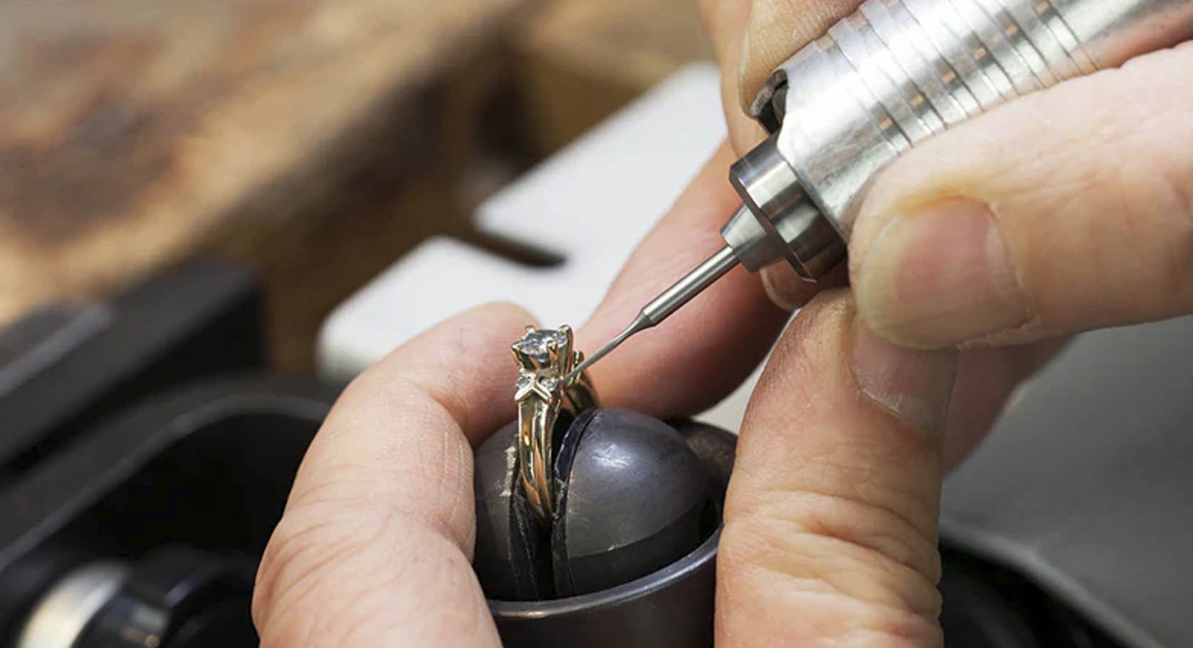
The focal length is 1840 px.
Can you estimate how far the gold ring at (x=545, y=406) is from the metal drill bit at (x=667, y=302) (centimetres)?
1.6 cm

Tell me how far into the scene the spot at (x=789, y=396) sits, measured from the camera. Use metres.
0.186 m

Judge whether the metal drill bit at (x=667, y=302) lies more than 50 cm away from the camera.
no

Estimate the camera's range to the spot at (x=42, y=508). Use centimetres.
23.0 cm

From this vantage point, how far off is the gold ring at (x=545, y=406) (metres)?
0.184 m

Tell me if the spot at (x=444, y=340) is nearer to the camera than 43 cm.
yes

